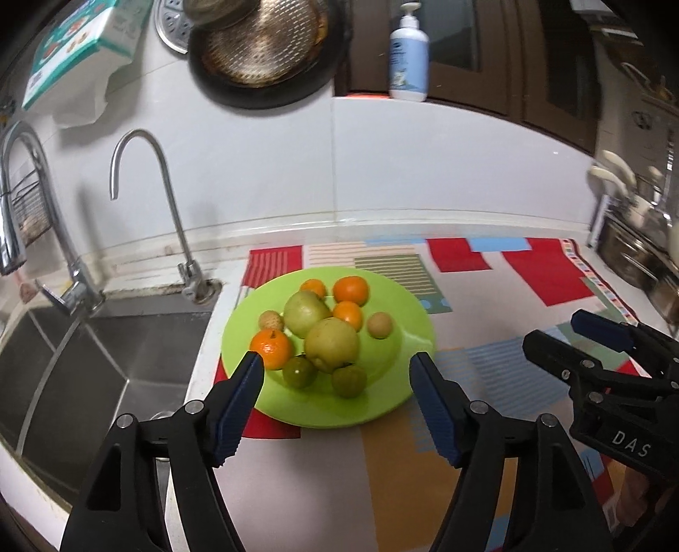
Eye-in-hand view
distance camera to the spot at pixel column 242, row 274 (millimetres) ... 388
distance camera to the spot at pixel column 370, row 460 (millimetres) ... 173
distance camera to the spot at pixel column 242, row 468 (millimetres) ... 163
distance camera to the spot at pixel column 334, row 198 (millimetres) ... 404
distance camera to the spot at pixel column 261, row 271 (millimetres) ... 381
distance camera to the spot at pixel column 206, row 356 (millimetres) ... 263
